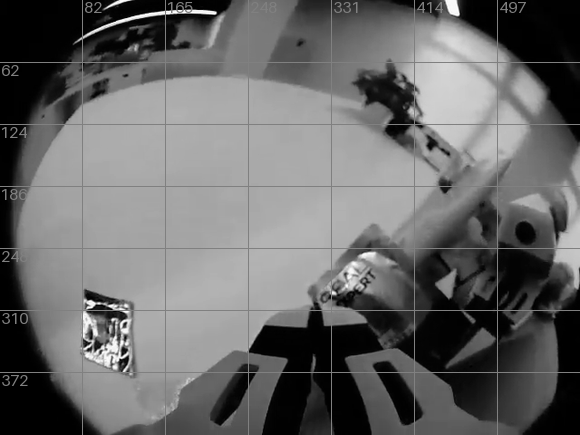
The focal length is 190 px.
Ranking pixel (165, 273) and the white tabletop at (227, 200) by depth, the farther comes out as the white tabletop at (227, 200).
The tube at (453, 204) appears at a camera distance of 4 inches.
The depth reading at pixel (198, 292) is 5 inches.
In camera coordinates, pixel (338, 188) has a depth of 12 inches.
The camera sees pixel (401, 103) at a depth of 28 inches.
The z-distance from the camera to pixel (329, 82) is 82 inches.
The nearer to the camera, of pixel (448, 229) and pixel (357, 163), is pixel (448, 229).
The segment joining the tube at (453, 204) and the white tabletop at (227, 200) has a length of 9 inches.
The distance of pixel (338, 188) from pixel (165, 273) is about 10 inches.
